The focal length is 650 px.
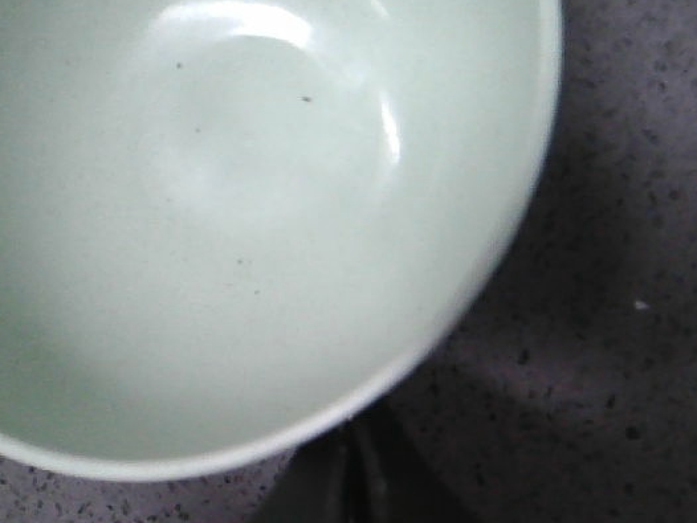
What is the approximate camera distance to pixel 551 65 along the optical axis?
98 mm

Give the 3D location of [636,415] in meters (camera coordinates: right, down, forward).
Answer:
(0.062, 0.033, 0.142)

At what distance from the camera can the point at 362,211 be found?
149 mm

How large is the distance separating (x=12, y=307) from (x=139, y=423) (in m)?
0.042

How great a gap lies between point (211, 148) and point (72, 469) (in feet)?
0.276

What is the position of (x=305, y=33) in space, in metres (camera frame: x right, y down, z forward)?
(-0.010, -0.054, 0.155)

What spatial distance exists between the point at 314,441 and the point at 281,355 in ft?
0.122

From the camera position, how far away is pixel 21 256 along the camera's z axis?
0.465 ft

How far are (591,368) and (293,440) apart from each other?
0.080 meters

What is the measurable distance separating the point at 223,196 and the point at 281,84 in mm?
30

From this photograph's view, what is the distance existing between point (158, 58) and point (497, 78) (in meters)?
0.087

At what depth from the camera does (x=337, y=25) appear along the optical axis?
0.151 meters

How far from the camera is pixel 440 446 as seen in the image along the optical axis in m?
0.149

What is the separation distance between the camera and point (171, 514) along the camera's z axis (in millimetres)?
158

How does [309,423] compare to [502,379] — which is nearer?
[309,423]

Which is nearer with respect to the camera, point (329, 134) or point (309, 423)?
point (309, 423)

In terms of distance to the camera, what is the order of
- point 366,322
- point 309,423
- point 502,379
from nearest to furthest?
1. point 309,423
2. point 366,322
3. point 502,379

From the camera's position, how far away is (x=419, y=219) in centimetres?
13.4

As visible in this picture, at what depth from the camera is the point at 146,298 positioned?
0.147m

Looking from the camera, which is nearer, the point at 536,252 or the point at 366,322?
the point at 366,322

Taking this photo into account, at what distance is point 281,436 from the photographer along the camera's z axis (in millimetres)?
95

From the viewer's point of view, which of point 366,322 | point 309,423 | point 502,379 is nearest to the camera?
point 309,423

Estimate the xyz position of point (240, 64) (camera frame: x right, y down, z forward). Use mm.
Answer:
(-26, -48, 159)
